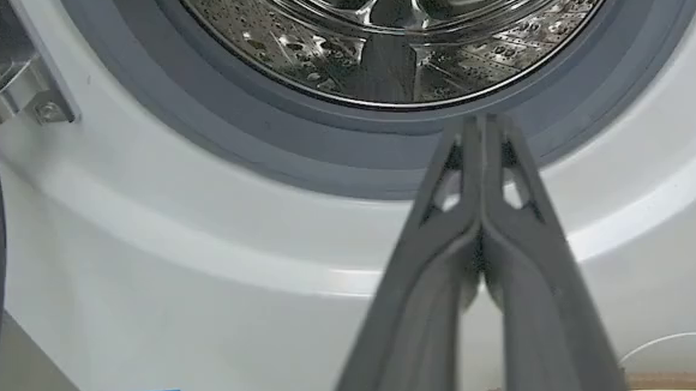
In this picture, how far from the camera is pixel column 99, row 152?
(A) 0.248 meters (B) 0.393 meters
(B) 0.393 meters
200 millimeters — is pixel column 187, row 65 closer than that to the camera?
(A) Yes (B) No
(B) No
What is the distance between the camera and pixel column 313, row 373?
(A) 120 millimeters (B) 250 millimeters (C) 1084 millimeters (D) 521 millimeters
(D) 521 millimeters
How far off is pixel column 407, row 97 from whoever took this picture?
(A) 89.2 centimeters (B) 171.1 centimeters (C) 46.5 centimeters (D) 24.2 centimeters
(C) 46.5 centimeters
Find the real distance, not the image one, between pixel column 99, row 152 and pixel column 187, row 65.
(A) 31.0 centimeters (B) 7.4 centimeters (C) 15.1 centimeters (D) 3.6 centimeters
(B) 7.4 centimeters
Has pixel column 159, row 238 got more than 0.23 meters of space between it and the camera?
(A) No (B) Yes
(B) Yes
